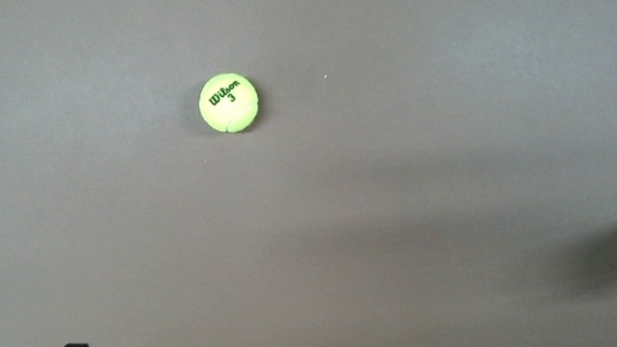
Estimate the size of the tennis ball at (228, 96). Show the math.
True size ≈ 6.5 cm
Endpoints: (228, 73), (228, 131)
Apparent size = 131 − 73 = 58 px
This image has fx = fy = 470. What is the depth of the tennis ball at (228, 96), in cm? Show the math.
Depth = focal length × true size / apparent size = 470 × 6.5 / 58 = 52.7 cm
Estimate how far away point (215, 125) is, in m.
0.544
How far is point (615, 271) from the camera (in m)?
0.607
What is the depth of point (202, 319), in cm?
63.1
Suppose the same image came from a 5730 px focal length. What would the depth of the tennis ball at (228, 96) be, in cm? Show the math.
Depth = focal length × true size / apparent size = 5730 × 6.5 / 58 = 642.2 cm
